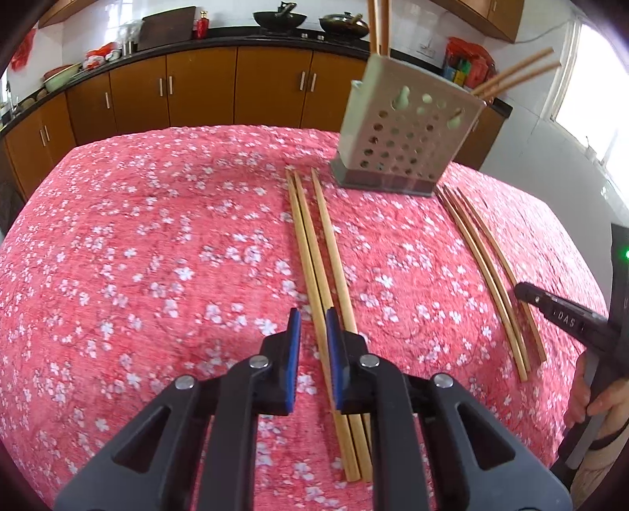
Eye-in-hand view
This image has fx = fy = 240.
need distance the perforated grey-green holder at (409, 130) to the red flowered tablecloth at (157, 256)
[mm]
roughly 253 millimeters
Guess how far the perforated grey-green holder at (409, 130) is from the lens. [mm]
Roughly 203 millimeters from the viewpoint.
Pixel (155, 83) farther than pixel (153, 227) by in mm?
Approximately 660 millimeters.
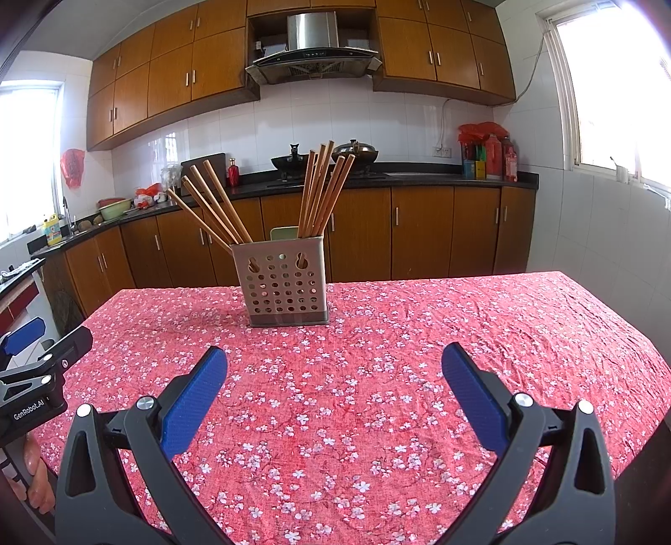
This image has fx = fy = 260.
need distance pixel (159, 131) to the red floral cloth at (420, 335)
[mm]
roughly 2590 millimeters
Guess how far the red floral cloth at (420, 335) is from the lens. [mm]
Roughly 372 millimeters from the viewpoint.
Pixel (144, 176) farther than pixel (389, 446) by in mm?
Approximately 1633 millimeters.
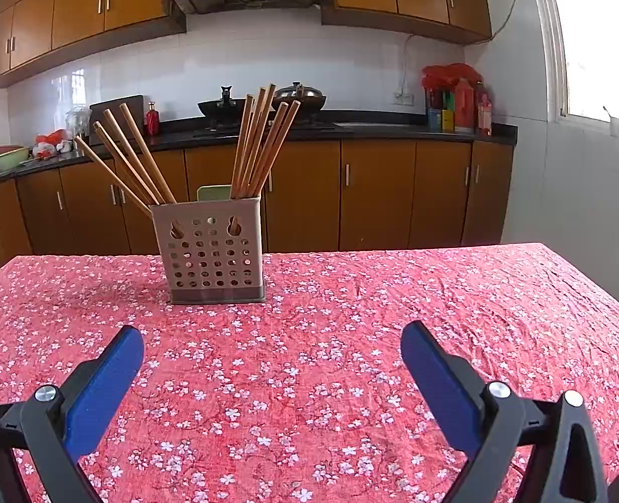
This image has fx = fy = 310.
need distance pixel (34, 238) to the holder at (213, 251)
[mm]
roughly 1912 millimeters
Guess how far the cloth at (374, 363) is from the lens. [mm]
Roughly 314 millimeters from the viewpoint.
